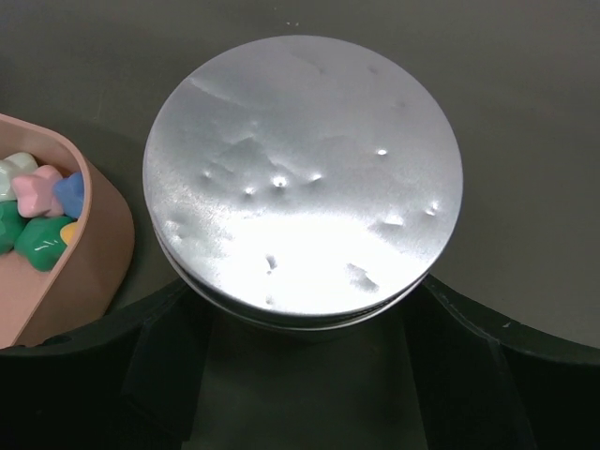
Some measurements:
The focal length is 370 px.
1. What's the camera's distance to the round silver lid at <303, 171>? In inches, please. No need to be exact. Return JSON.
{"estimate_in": 4}
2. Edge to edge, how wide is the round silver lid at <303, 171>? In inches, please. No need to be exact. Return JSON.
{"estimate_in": 3}
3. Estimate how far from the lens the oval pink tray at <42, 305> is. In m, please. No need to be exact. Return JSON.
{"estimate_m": 0.11}
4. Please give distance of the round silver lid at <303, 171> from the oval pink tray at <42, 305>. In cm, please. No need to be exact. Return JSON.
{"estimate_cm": 9}
